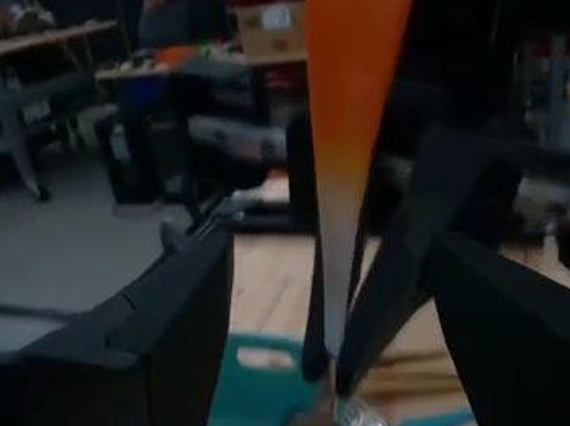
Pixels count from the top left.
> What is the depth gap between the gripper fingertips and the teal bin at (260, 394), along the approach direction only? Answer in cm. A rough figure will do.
The teal bin at (260, 394) is 22 centimeters ahead.
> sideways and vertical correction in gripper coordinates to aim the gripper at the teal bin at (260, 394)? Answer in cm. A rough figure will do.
To center the teal bin at (260, 394) on the tool axis, the gripper moves 4 centimeters to the left and 25 centimeters down.
